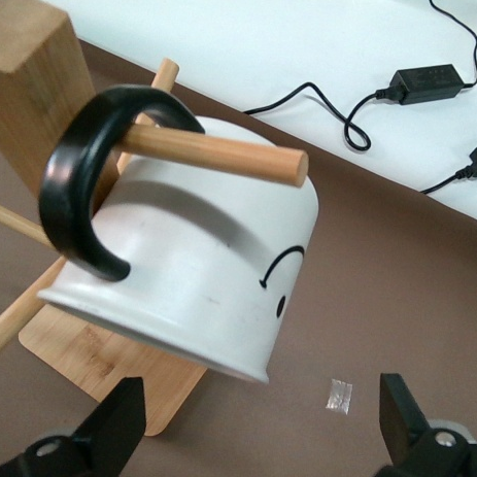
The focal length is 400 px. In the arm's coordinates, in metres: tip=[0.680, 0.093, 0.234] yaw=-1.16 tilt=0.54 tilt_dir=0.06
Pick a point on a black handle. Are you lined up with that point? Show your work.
Black handle: pixel (76, 162)
Going straight down, the gripper lands at: (264, 385)
Error right in the picture ~ -0.060 m
Error up in the picture ~ 0.049 m
Picture right, in the arm's axes = (cos(yaw), sin(yaw)) = (cos(-1.16), sin(-1.16)) = (0.399, -0.917)
Picture up, in the arm's axes = (-sin(yaw), cos(yaw)) = (0.917, 0.399)
Move = error right * picture right + error up * picture up = -0.060 * (0.399, -0.917) + 0.049 * (0.917, 0.399) = (0.021, 0.075) m
Target = tip + move = (0.680, 0.093) + (0.021, 0.075) = (0.701, 0.168) m
Length of the move = sqrt(0.021**2 + 0.075**2) = 0.078 m
Lined up (within 0.02 m)? 0.078 >= 0.02, so no
